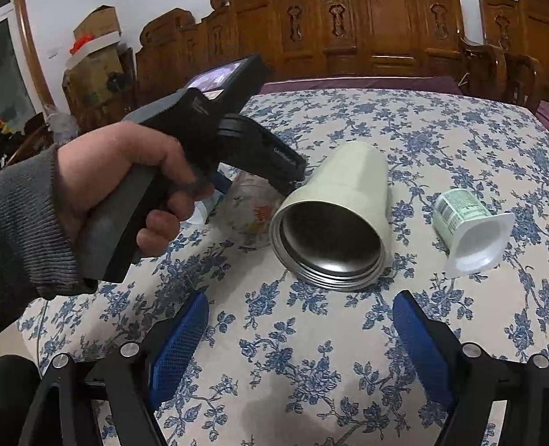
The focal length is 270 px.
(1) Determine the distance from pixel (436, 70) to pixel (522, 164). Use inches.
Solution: 37 inches
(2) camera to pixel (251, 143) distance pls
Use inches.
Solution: 7 inches
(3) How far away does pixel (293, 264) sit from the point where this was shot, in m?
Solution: 0.23 meters
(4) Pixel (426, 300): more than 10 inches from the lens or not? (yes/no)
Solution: no
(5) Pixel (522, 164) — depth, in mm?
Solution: 269 millimeters
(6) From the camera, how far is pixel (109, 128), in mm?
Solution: 130 millimeters
